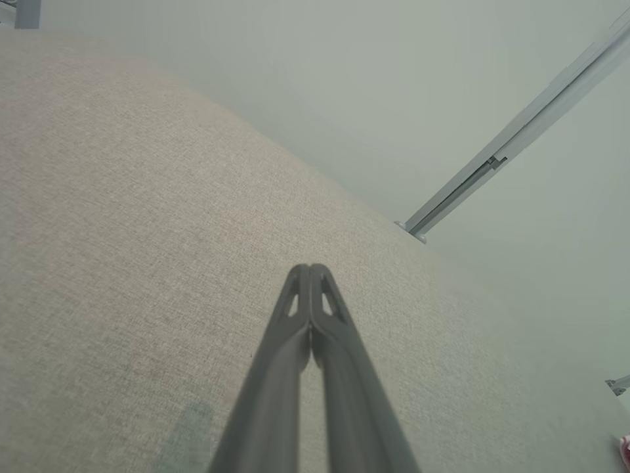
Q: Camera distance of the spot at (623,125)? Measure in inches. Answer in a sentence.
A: From where the picture was taken, the spot at (623,125) is about 24.5 inches away.
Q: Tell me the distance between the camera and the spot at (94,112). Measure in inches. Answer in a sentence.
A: The camera sees the spot at (94,112) at a depth of 9.6 inches.
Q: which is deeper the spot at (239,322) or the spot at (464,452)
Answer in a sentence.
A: Depth comparison of the spot at (239,322) and the spot at (464,452): the farther is the spot at (464,452).
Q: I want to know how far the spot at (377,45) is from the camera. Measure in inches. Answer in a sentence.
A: The camera sees the spot at (377,45) at a depth of 23.2 inches.
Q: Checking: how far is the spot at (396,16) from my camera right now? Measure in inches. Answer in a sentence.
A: The spot at (396,16) lies at roughly 22.0 inches from the camera.
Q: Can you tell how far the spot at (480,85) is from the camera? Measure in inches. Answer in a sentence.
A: Relative to the camera, the spot at (480,85) sits at a depth of 24.1 inches.
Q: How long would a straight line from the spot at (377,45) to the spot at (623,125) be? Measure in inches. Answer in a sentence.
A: Measured in 3D, the distance from the spot at (377,45) to the spot at (623,125) is 20.5 inches.
